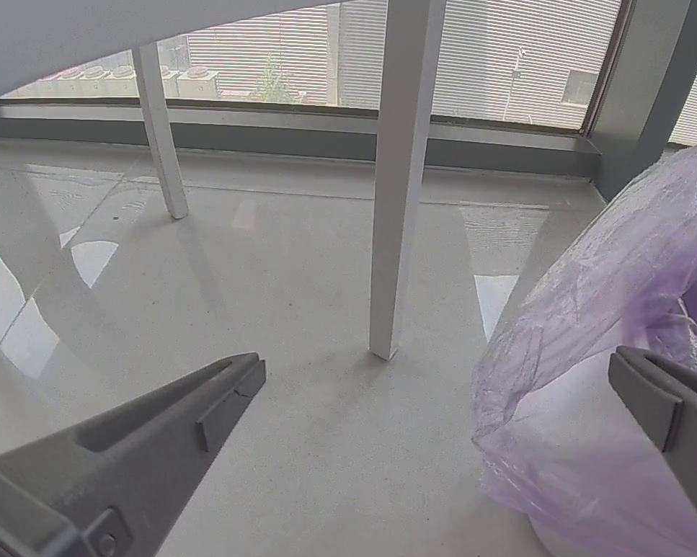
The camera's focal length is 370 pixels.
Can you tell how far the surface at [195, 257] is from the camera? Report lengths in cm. 50.3cm
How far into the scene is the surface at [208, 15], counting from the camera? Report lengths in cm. 7.5cm
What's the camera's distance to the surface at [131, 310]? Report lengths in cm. 44.6cm
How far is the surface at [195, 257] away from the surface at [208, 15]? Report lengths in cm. 46.2cm
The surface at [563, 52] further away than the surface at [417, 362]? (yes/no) Yes
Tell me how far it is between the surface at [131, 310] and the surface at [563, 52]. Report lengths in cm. 77.8cm
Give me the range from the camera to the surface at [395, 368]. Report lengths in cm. 40.3cm
